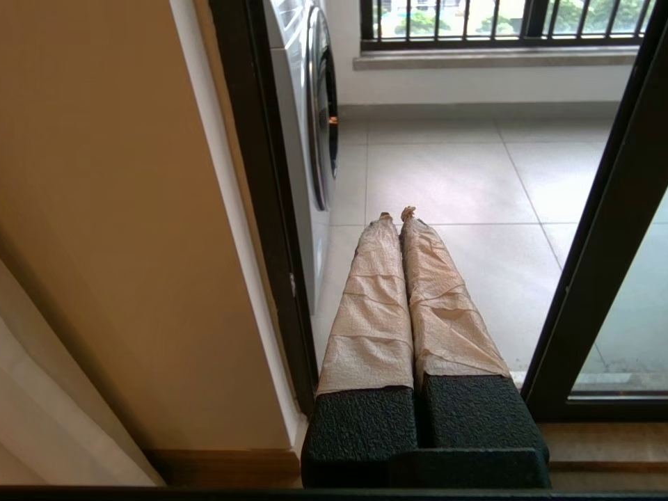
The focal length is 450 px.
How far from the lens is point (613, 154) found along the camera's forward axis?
1.931 feet

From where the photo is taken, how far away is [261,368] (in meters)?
0.820

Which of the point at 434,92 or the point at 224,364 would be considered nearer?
the point at 224,364

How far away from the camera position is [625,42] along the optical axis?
2.101 m

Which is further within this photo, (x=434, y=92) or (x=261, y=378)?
(x=434, y=92)

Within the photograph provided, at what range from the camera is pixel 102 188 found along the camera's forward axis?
1.973ft

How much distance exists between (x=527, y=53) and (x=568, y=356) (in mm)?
1791

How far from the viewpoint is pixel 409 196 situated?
184.7cm

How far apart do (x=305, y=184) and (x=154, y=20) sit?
629mm

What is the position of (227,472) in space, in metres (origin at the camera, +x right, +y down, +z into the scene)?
(-0.253, 0.529, 1.095)

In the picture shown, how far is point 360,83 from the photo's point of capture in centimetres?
231.1

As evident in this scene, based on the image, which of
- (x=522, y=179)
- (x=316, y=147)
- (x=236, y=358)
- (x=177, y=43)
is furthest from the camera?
(x=522, y=179)

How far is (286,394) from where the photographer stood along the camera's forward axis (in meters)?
0.948

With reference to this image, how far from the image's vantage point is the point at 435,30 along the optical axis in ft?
7.489

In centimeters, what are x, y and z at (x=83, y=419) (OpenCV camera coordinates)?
(-44.8, 30.3, 83.6)

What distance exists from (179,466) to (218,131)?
89.5 centimetres

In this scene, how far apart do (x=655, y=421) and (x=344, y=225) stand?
1.145 meters

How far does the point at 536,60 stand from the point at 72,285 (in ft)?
7.137

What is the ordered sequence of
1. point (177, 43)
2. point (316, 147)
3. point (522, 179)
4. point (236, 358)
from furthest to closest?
1. point (522, 179)
2. point (316, 147)
3. point (236, 358)
4. point (177, 43)

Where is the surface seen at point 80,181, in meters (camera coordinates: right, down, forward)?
(-0.323, -0.088, 0.600)

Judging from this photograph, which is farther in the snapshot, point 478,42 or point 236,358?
point 478,42

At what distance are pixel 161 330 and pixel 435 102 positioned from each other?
6.415ft

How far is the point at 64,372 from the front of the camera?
805 mm
